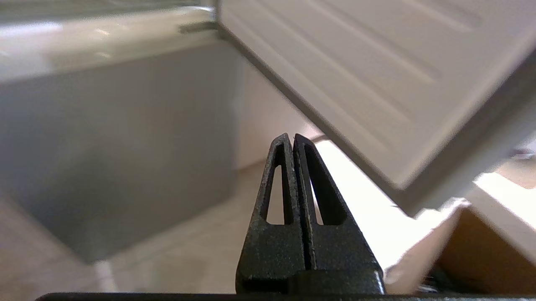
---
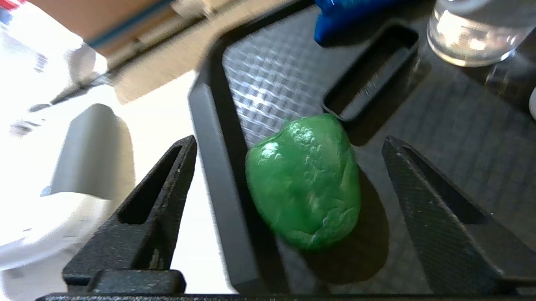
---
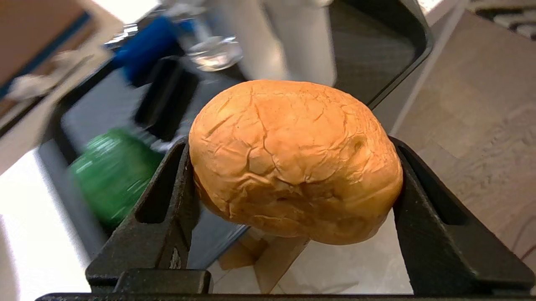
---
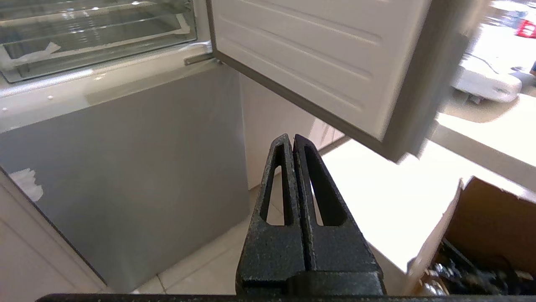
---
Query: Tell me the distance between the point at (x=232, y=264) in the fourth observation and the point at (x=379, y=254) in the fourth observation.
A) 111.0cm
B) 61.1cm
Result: B) 61.1cm
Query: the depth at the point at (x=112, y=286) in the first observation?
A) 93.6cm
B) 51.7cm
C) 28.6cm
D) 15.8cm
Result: A) 93.6cm
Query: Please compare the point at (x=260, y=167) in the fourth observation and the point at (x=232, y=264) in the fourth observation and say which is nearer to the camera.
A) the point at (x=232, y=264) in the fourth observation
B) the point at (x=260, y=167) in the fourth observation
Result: A) the point at (x=232, y=264) in the fourth observation
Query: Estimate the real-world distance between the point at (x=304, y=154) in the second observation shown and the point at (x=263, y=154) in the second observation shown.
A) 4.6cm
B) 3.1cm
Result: B) 3.1cm
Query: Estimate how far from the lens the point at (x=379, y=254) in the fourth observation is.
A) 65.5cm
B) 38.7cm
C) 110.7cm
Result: C) 110.7cm
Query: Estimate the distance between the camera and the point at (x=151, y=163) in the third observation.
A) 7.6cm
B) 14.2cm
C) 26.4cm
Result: C) 26.4cm
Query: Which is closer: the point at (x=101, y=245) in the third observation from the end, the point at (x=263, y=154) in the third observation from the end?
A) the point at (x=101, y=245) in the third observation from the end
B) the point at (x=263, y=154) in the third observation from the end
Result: A) the point at (x=101, y=245) in the third observation from the end
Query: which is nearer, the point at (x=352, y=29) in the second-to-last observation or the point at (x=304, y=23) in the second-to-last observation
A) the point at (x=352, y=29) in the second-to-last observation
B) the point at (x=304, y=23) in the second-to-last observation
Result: B) the point at (x=304, y=23) in the second-to-last observation
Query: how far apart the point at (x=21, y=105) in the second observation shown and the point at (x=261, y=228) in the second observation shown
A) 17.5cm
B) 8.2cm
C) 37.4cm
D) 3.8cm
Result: C) 37.4cm
